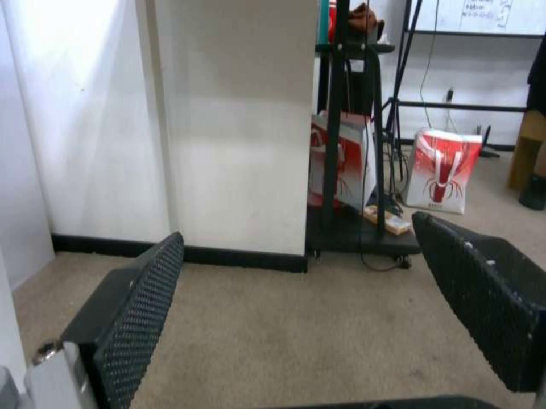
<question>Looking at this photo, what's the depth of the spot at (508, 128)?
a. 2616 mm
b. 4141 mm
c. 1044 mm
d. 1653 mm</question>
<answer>a</answer>
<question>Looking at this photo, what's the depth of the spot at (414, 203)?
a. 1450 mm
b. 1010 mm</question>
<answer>a</answer>
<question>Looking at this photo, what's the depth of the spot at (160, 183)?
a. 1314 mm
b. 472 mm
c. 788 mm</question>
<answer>c</answer>
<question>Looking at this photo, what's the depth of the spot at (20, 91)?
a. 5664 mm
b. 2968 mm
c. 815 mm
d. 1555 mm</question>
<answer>c</answer>
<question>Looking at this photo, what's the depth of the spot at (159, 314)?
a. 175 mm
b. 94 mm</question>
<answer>b</answer>
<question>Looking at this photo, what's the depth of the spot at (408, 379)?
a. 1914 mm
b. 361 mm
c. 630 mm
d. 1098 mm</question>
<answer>c</answer>
